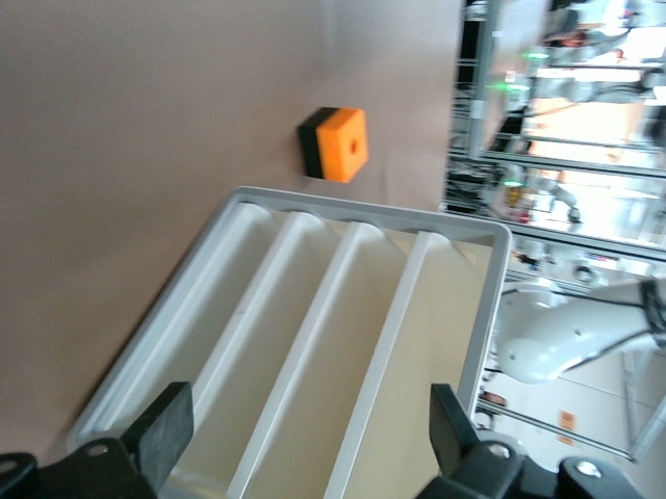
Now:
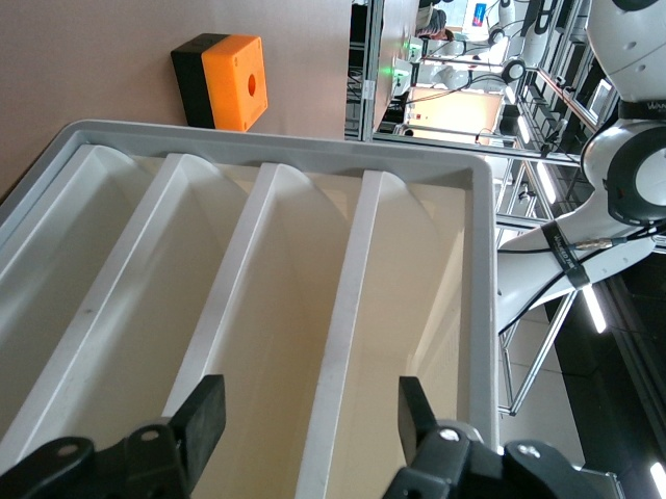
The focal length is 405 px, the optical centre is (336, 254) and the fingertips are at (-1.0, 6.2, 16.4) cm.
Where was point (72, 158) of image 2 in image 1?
[232, 211]
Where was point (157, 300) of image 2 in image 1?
[279, 307]
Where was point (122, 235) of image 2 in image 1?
[260, 265]
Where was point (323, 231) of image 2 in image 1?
[393, 266]
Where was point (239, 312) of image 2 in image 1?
[329, 321]
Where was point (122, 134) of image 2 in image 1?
[263, 197]
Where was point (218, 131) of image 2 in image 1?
[324, 197]
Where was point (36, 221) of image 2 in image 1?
[212, 253]
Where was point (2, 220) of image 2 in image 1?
[194, 253]
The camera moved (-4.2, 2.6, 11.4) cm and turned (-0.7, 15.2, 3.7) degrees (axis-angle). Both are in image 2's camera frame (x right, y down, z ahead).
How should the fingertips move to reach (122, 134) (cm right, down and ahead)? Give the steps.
Match in image 1: (263, 197)
Lens distortion: small
With the camera's turn undone = (263, 197) rotated by (0.7, -15.2, -3.7) degrees = (139, 195)
Shift in y = 195 - 134 = 61 px
Pixels from centre = 195 - 254 = -59 px
Depth = (focal length · move down - pixels from centre · move ahead) / shift = (405 · 2.6 - (-59) · 11.4) / 61 = (1053 - (-672.6)) / 61 = 1725.6 / 61 = 28.3 cm
Right of the camera ≈ -15.2 cm
Down from the camera ≈ -8.4 cm
From the fingertips = (right, down, depth) - fingertips = (-15.2, -8.4, 28.3) - (-1.0, 6.2, 16.4) = (-14.2, -14.6, 11.9) cm
Between the fingers? no
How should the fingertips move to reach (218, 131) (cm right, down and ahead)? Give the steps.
Match in image 1: (324, 197)
Lens distortion: small
With the camera's turn undone = (324, 197) rotated by (0.7, -15.2, -3.7) degrees = (209, 194)
Shift in y = 194 - 131 = 63 px
Pixels from centre = 194 - 254 = -60 px
Depth = (focal length · move down - pixels from centre · move ahead) / shift = (405 · 2.6 - (-60) · 11.4) / 63 = (1053 - (-684)) / 63 = 1737 / 63 = 27.6 cm
Right of the camera = (x - centre x) · depth / focal length = (218 - 336) · 27.6 / 405 = -8.0 cm
Down from the camera = (y - centre y) · depth / focal length = (131 - 254) · 27.6 / 405 = -8.4 cm
From the fingertips = (right, down, depth) - fingertips = (-8.0, -8.4, 27.6) - (-1.0, 6.2, 16.4) = (-7.0, -14.6, 11.2) cm
Between the fingers? no
